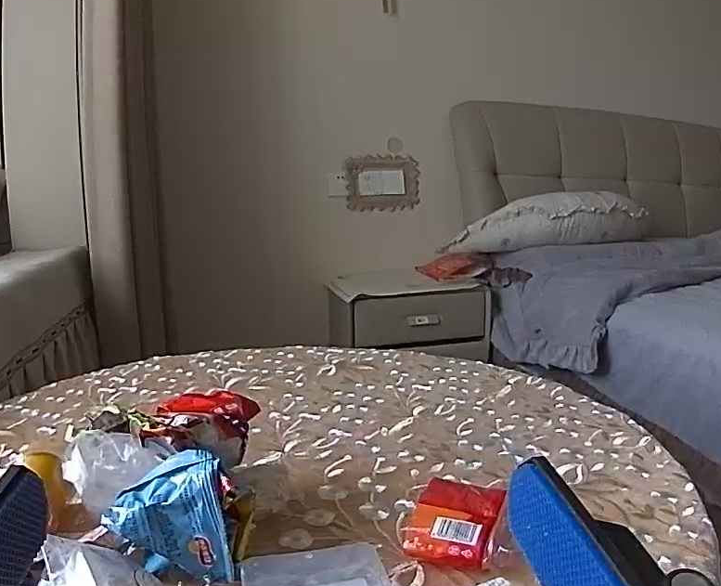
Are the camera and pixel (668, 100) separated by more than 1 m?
Yes.
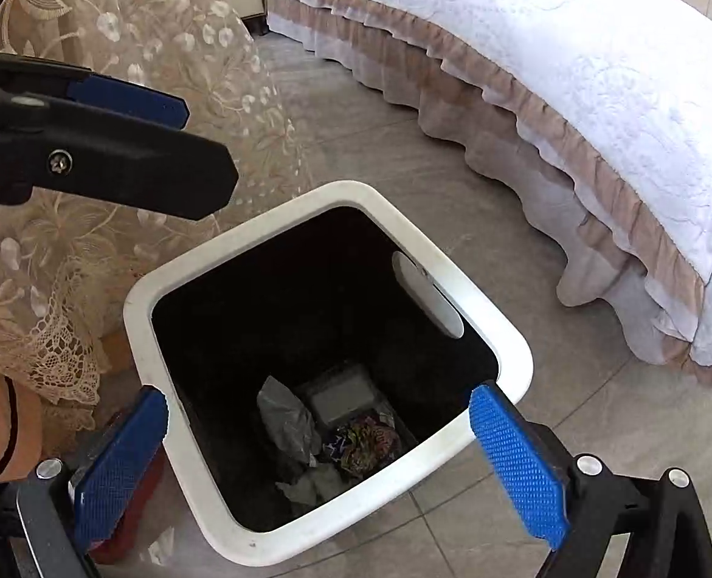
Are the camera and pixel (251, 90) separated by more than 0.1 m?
Yes.
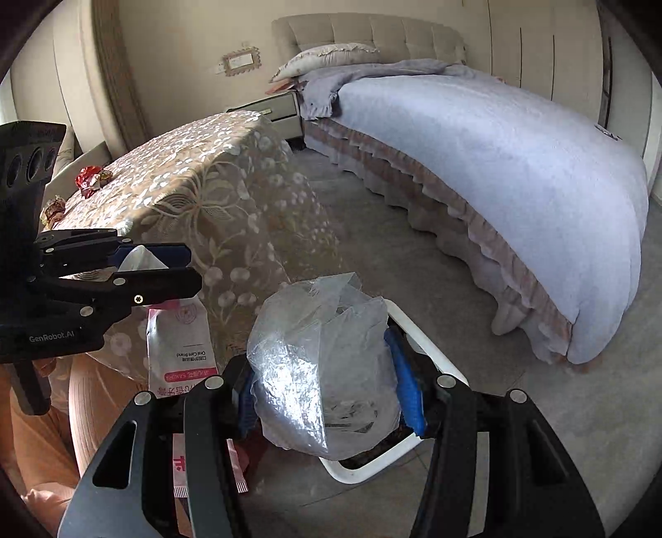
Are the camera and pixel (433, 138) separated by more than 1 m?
No.
